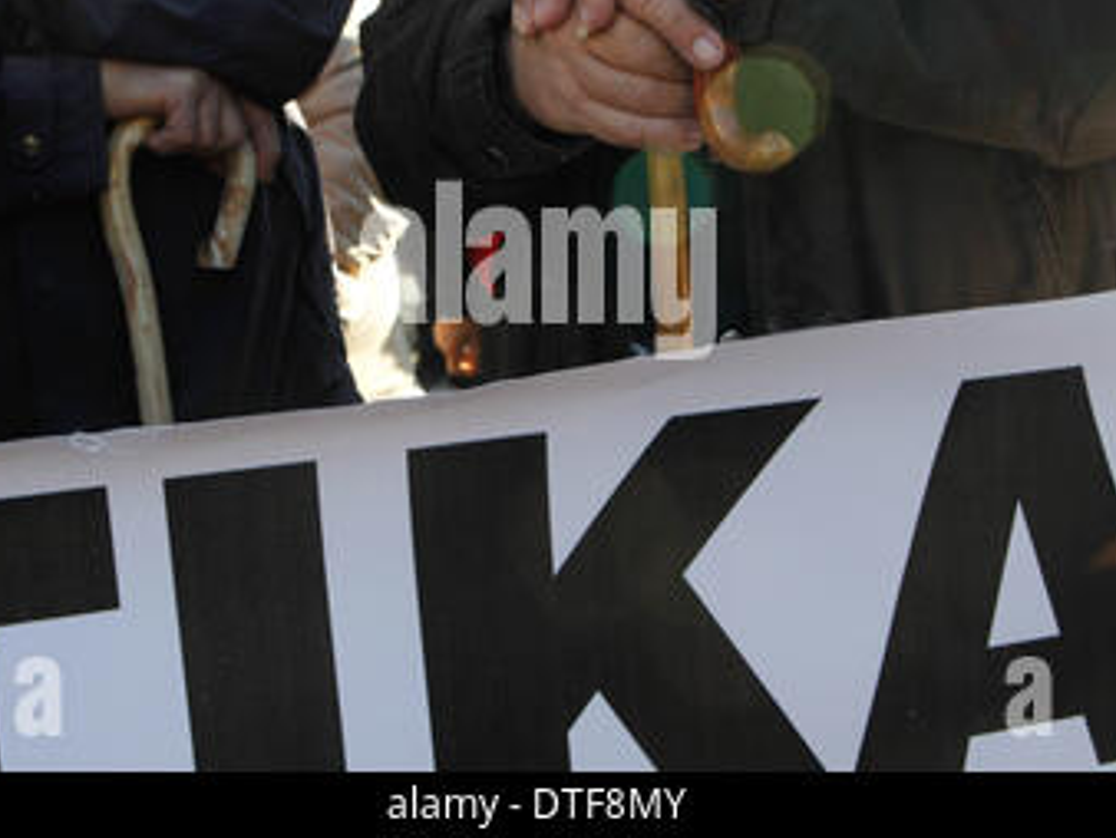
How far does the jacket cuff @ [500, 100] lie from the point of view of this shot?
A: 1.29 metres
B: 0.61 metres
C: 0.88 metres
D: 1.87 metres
A
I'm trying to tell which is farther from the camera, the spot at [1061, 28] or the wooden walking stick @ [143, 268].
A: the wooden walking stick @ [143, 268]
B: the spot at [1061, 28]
A
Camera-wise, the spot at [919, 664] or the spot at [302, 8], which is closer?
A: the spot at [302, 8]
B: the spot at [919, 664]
B
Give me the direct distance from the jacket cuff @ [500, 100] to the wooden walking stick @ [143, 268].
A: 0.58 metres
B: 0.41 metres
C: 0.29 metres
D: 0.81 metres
C
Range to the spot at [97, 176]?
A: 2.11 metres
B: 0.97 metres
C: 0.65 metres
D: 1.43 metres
D
